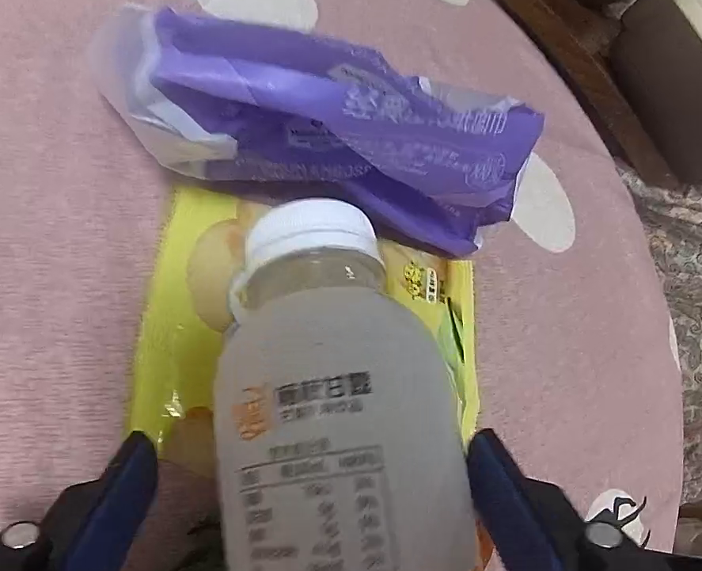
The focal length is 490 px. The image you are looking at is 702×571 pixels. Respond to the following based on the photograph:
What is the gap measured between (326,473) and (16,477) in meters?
0.097

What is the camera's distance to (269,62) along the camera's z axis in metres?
0.110

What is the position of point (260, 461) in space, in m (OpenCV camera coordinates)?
(-0.018, 0.035, 0.091)

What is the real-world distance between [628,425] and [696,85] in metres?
0.361

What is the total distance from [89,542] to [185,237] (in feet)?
0.354

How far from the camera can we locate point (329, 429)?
0.303 feet

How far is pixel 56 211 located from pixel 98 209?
0.59 inches

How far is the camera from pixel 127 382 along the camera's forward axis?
136mm

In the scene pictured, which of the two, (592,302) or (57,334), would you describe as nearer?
(57,334)

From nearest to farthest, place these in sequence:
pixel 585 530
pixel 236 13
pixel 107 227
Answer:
pixel 585 530, pixel 107 227, pixel 236 13

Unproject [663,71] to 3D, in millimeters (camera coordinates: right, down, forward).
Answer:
(330, -224, 395)

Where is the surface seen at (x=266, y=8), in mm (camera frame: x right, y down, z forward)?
(-41, -144, 220)

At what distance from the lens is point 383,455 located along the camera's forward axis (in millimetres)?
92

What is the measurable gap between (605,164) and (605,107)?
0.182 metres

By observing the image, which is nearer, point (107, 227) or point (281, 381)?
point (281, 381)

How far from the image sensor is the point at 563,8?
46.9 cm

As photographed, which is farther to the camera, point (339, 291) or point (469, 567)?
point (339, 291)

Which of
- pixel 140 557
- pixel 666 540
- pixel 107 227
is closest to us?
pixel 140 557

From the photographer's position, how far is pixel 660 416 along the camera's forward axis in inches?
10.80

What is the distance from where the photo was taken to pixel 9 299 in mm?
124

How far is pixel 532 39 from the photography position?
473mm

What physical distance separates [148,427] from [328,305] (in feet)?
0.234

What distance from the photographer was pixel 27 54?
150 mm
